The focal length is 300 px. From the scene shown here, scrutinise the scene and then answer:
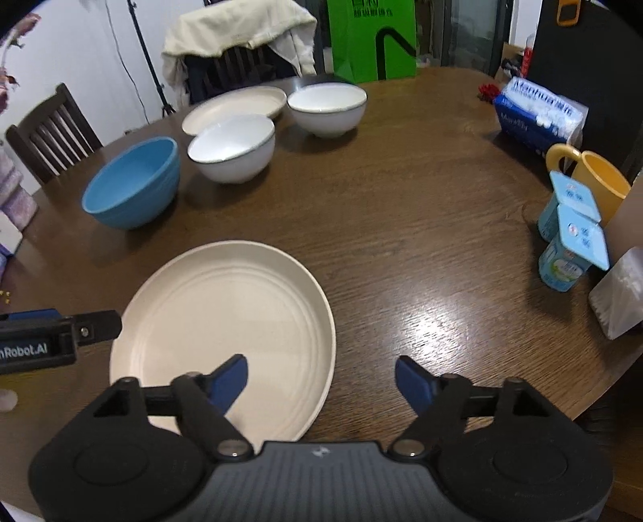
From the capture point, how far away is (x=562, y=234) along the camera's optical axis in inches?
7.93

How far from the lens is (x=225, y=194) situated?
35.7 centimetres

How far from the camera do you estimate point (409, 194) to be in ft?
1.076

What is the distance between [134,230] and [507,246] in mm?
464

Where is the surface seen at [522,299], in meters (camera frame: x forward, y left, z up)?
(0.246, -0.195, -0.009)

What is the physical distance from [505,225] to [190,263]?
0.342 meters

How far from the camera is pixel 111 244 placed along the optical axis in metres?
0.339

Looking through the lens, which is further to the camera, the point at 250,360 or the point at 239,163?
the point at 239,163

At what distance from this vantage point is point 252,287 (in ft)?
0.866

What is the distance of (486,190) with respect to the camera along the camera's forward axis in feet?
1.073

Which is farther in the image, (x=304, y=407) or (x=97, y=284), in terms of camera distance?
(x=97, y=284)

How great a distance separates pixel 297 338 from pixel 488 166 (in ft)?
1.156

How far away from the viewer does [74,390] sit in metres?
0.232

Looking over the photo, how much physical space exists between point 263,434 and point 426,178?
13.17 inches

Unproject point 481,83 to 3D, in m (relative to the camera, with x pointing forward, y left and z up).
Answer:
(0.545, -0.405, 0.528)

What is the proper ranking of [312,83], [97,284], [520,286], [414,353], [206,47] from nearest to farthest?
[414,353] → [520,286] → [97,284] → [312,83] → [206,47]

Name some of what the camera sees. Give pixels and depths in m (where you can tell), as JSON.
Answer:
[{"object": "tissue pack", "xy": [539, 117], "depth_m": 0.298}, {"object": "yellow mug", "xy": [594, 180]}]

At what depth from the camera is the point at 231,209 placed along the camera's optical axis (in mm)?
340
